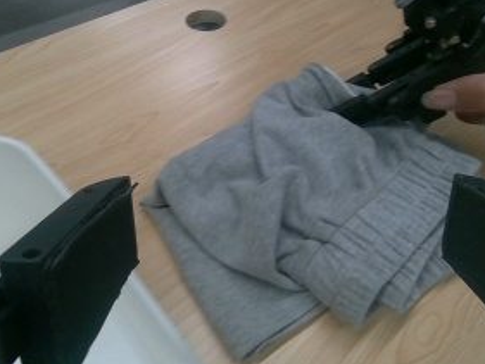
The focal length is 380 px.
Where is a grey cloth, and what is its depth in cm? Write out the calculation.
Position in the image: (297, 207)
Endpoints: (194, 294), (431, 136)
Span in the image = sqrt((431 - 194)^2 + (294 - 136)^2) = 285 px
Actual span: about 20.1 cm
Depth = focal length * actual span / span in the image = 380 * 20.1 / 285 = 26.8 cm
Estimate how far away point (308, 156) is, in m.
0.27
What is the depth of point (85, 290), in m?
0.07
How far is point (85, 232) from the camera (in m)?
0.07
